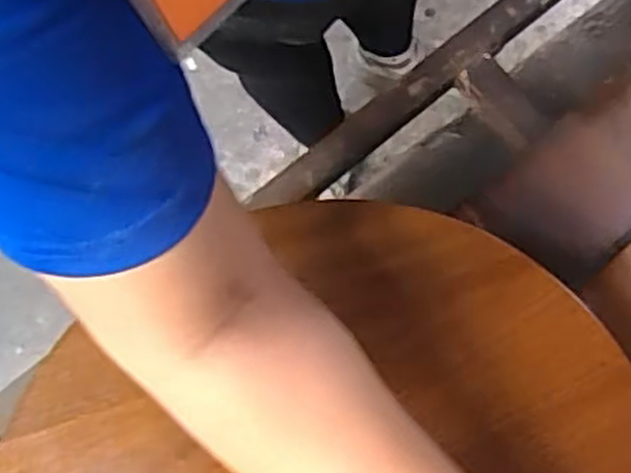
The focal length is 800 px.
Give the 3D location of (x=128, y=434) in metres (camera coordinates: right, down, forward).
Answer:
(-0.108, 0.116, 0.498)

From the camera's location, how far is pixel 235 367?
0.369m

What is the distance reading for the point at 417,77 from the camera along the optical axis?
0.658 meters

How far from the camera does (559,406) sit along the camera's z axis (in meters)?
0.478

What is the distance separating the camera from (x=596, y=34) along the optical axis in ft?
3.195

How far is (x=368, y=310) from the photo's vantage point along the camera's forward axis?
0.498 m

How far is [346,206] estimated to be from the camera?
516 millimetres

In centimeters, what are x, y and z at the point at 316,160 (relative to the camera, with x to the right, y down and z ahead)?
(0.3, -6.3, 64.8)

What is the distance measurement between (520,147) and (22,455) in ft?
1.381

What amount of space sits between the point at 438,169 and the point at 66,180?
0.739 meters

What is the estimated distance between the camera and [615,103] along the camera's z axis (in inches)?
24.31

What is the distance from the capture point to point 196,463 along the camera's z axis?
49.4cm

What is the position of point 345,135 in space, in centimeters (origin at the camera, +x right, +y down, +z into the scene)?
(2.7, -8.4, 65.6)

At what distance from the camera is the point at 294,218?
50.8cm

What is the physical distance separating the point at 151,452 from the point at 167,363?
6.05 inches
